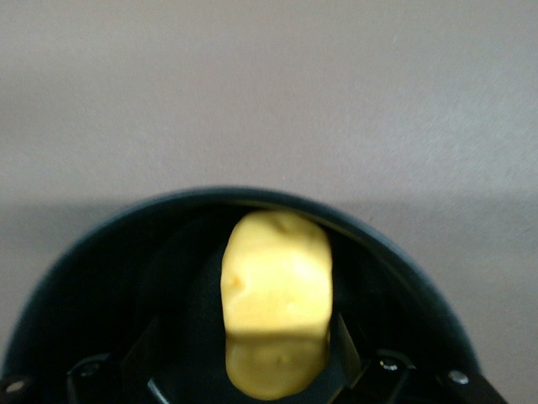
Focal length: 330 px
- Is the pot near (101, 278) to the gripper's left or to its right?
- Left.
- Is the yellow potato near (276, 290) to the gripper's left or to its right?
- right
